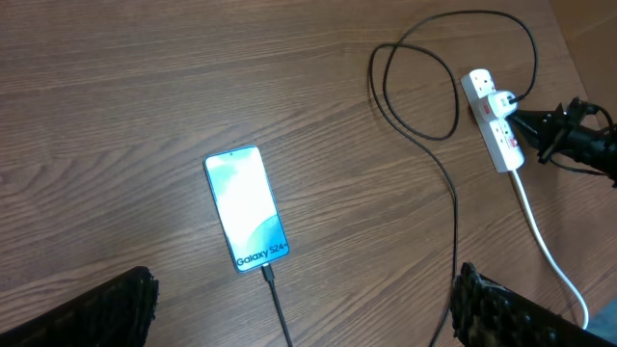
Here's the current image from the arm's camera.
Please, the length of the phone at x=243, y=196, in centimetres? Roughly is fine. Just the number. 16
I'm wondering whether the phone at x=243, y=196 is less wide than 5 cm. Answer yes or no. No.
Which one's further back, the socket at x=478, y=85 or the phone at x=243, y=196? socket
